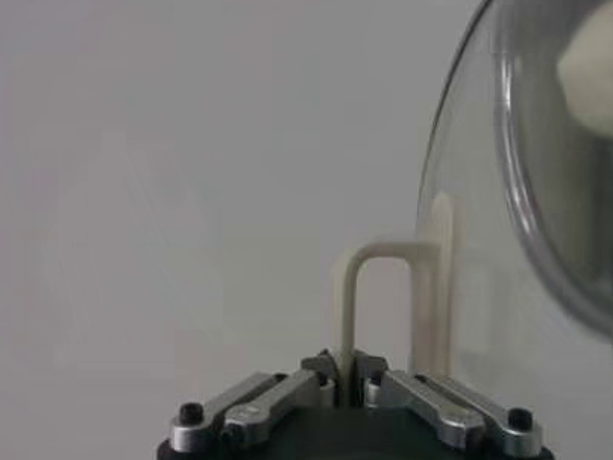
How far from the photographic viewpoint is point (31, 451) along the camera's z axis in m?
0.56

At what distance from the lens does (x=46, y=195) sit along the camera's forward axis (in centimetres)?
51.8

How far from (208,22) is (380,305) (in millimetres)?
329

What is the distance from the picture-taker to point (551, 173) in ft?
0.98

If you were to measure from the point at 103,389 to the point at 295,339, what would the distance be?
218mm

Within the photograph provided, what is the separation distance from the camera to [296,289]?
520 mm

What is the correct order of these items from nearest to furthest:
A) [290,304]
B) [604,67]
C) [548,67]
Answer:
[604,67] < [548,67] < [290,304]

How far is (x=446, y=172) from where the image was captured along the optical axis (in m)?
0.50

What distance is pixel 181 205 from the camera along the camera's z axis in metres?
0.52

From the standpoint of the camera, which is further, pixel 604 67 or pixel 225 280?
pixel 225 280

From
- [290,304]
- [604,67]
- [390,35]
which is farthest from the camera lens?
[290,304]

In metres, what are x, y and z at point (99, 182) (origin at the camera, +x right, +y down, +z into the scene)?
(-0.211, -0.048, 0.515)

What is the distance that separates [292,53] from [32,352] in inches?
16.37

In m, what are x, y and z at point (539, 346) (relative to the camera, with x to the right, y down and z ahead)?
(0.242, 0.121, 0.508)

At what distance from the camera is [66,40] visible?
1.625ft

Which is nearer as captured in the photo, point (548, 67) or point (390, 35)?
point (548, 67)

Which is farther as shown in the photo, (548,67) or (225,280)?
(225,280)

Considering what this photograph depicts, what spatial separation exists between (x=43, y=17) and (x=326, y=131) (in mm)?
297

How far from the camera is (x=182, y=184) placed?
0.51 meters

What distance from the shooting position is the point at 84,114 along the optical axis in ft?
1.66

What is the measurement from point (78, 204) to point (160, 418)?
9.64 inches

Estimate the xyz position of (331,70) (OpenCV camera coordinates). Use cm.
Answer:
(2.5, -15.6, 49.2)

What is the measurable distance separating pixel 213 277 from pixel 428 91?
287 mm
